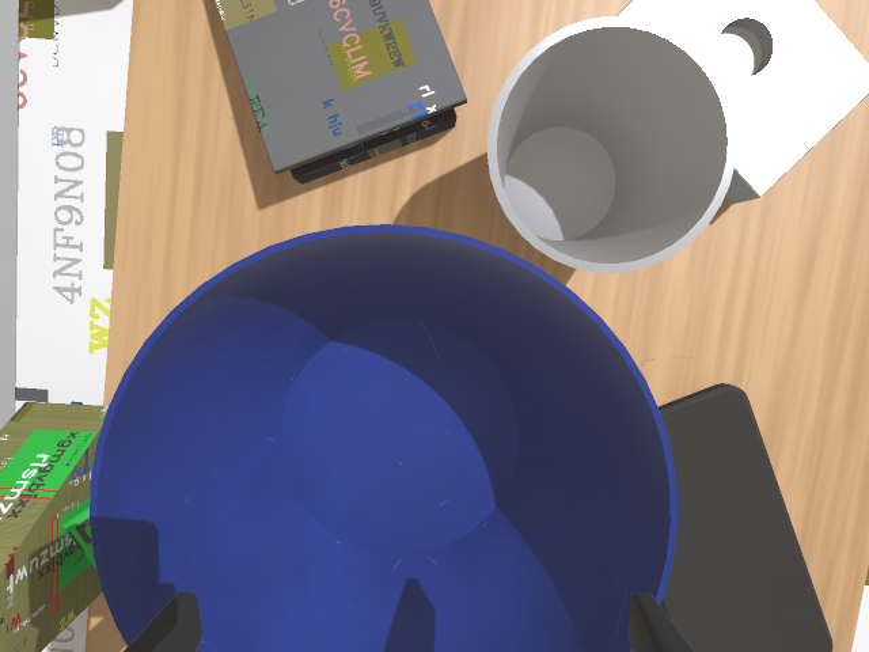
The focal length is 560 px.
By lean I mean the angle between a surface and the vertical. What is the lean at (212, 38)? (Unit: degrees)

Roughly 90°

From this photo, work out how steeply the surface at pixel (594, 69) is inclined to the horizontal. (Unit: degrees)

Roughly 81°

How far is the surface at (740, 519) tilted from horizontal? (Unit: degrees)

Roughly 0°

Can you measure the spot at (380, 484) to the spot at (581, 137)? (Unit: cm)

Roughly 18 centimetres

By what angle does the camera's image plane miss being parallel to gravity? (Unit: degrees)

Roughly 85°

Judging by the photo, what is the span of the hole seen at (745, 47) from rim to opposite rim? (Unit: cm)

Roughly 2 centimetres

